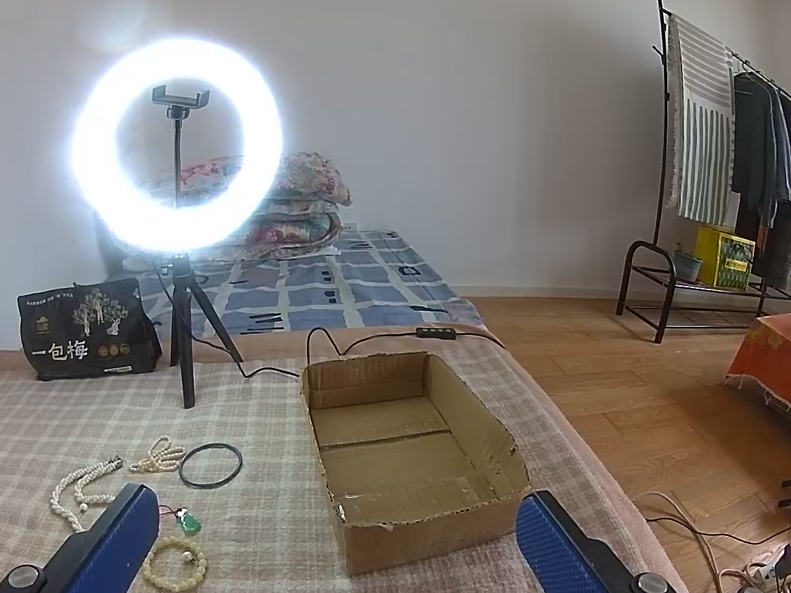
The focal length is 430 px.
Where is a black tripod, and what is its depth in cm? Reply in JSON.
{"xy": [180, 105], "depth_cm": 42.8}
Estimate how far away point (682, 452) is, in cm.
86.9
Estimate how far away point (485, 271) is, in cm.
187.6
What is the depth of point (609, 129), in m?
1.54
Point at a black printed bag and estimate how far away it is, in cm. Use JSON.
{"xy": [82, 331], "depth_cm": 60.4}
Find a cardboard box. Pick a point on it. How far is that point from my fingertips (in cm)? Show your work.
Where the fingertips would meet: pixel (336, 480), depth ≈ 12.9 cm
Cardboard box: pixel (421, 473), depth ≈ 42.6 cm
Ahead = object depth - fingertip depth = 42.6 - 12.9 = 29.7 cm
Right of the fingertips ≈ 8.9 cm
Down from the fingertips ≈ 7.9 cm
Distance = √(ahead² + right² + down²) = √(29.7² + 8.9² + 7.9²) = 32.0 cm
